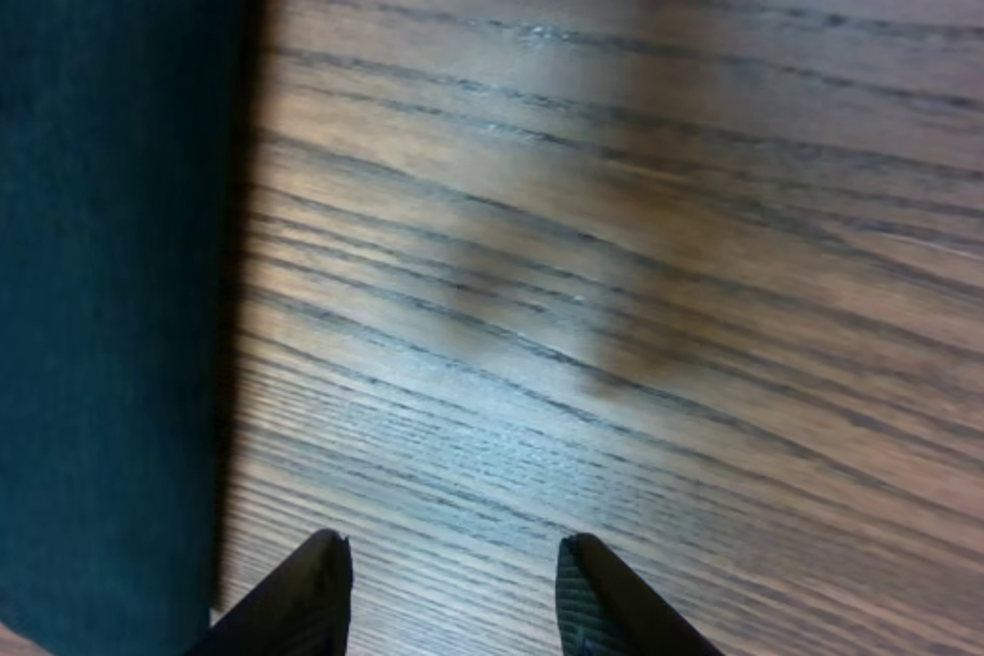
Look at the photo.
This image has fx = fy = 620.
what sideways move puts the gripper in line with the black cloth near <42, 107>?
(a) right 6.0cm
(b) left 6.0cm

(b)

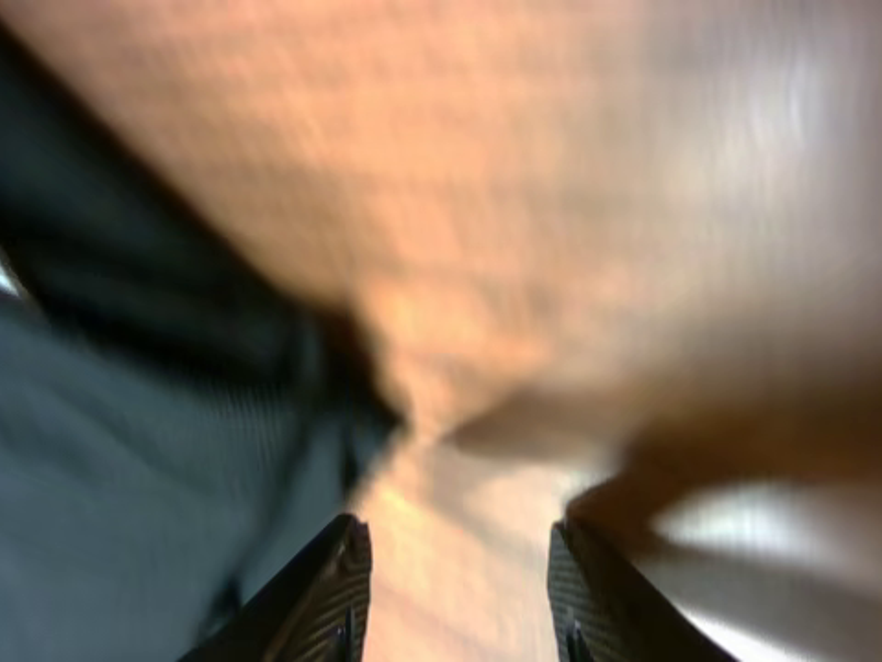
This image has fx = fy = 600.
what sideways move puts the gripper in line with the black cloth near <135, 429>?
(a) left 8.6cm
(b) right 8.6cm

(a)

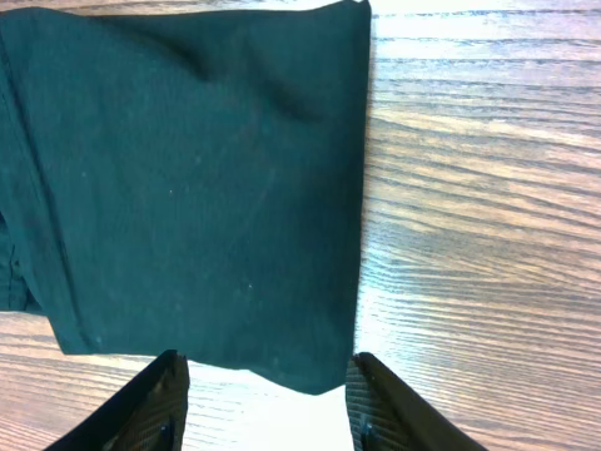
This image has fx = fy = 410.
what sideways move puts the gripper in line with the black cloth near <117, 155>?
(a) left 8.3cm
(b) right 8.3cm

(a)

